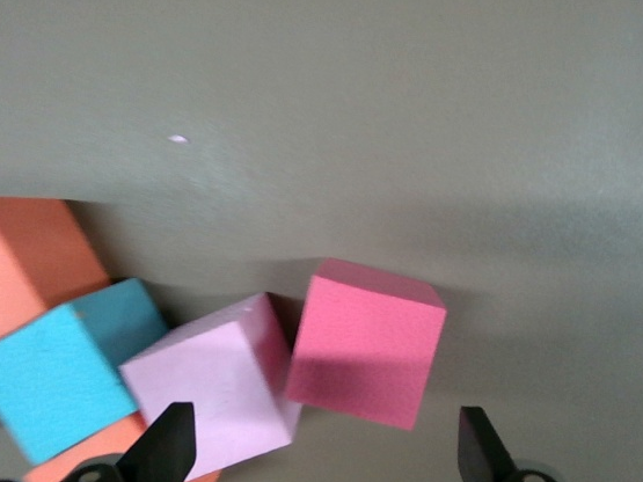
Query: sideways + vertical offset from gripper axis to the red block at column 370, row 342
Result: To center the red block at column 370, row 342 on the tool axis, the gripper moves 1.7 cm to the right and 2.3 cm up.
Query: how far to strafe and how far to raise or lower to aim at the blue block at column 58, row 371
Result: Correction is 12.6 cm to the left and 0.7 cm up.
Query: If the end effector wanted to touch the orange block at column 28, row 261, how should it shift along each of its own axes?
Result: Using the gripper's own axes, the move from the fingertips to the orange block at column 28, row 261 is 14.4 cm to the left, 5.7 cm up and 5.0 cm forward.
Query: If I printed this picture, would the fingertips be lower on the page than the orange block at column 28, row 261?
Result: Yes.
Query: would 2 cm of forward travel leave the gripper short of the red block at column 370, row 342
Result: Yes.
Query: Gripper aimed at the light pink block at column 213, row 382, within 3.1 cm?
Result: No.
